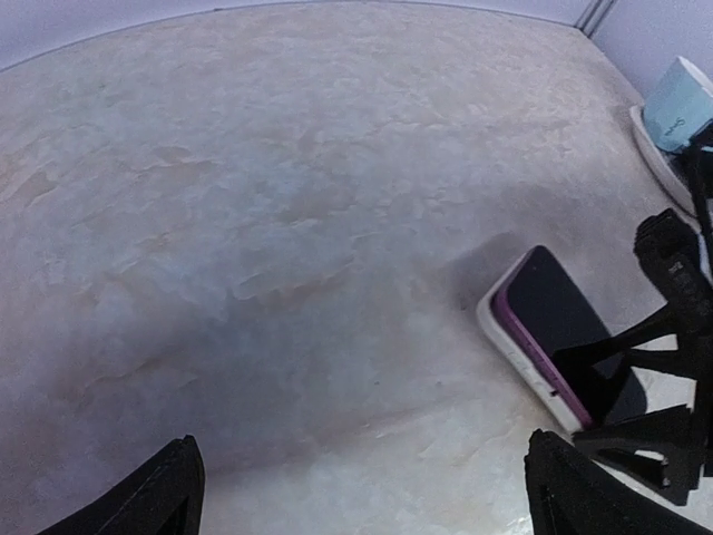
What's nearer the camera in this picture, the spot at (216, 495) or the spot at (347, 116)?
spot at (216, 495)
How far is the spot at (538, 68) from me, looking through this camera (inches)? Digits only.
16.2
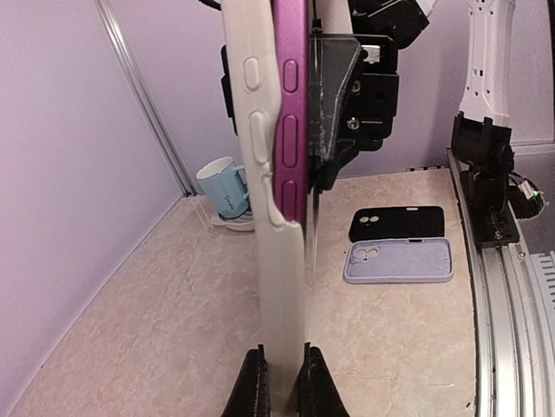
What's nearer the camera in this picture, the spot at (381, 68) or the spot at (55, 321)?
spot at (381, 68)
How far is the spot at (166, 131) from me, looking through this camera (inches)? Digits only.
33.0
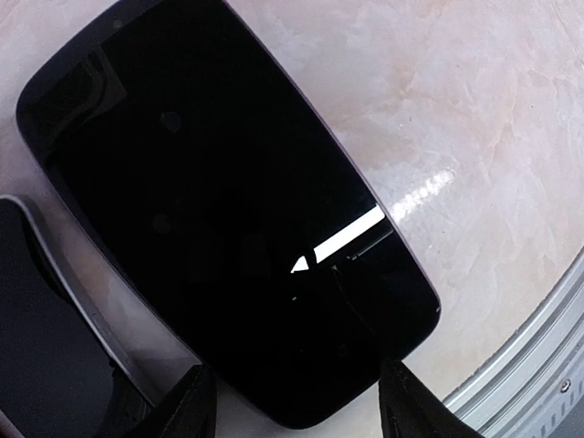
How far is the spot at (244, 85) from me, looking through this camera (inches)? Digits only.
3.4
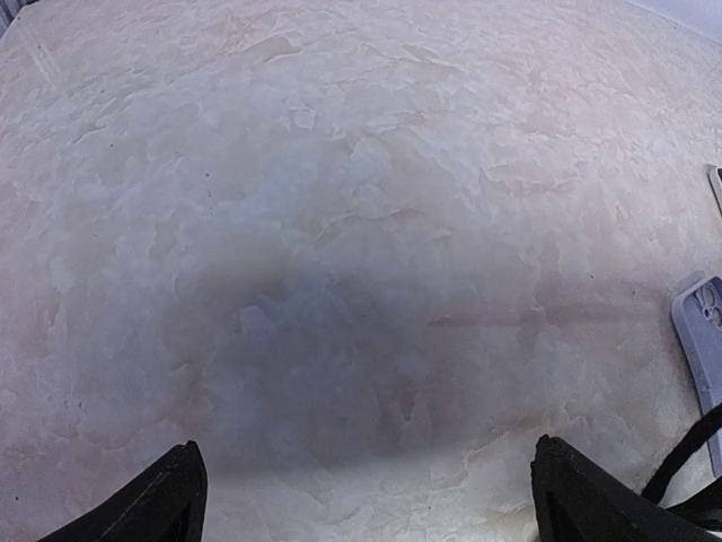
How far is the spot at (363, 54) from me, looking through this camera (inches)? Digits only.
10.5
